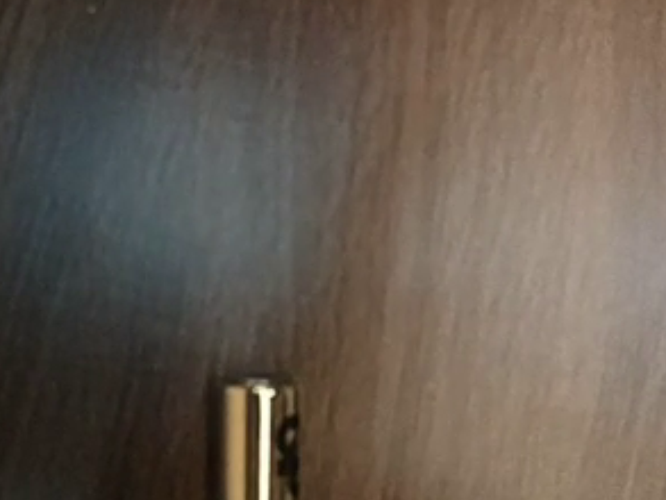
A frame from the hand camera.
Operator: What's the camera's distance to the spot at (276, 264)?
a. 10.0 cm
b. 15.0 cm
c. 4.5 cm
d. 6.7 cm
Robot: a
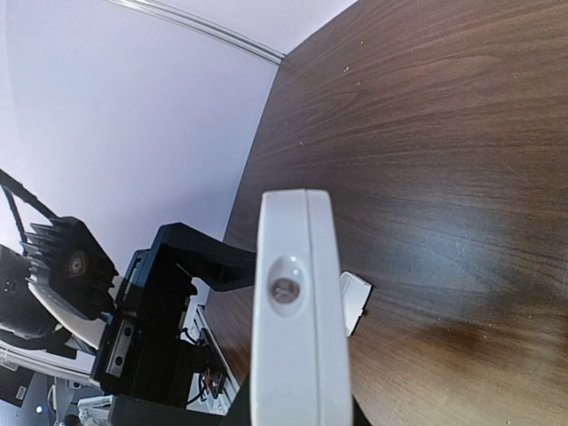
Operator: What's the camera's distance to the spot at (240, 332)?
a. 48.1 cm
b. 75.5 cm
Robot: a
